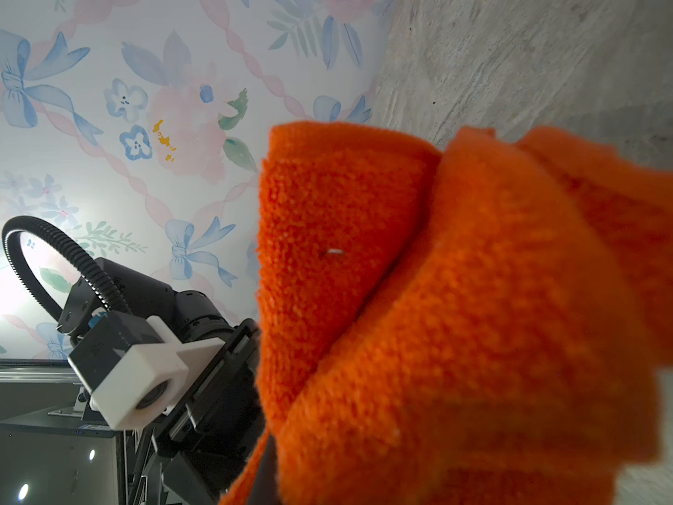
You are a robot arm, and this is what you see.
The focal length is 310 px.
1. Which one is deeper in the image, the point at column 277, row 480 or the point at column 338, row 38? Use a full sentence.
From the camera's viewpoint, the farther of the point at column 338, row 38 and the point at column 277, row 480 is the point at column 338, row 38.
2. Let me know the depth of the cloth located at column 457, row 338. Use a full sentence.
Relative to the camera, the cloth located at column 457, row 338 sits at a depth of 5.5 cm.
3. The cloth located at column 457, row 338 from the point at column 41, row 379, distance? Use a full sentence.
Between the cloth located at column 457, row 338 and the point at column 41, row 379, the distance is 99.8 cm.
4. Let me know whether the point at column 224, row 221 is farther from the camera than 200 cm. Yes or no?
No.
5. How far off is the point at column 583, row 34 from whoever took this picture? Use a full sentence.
Seen from the camera, the point at column 583, row 34 lies at a depth of 26.7 cm.
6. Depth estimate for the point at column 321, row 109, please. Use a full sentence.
The z-distance from the camera to the point at column 321, row 109 is 67.5 cm.
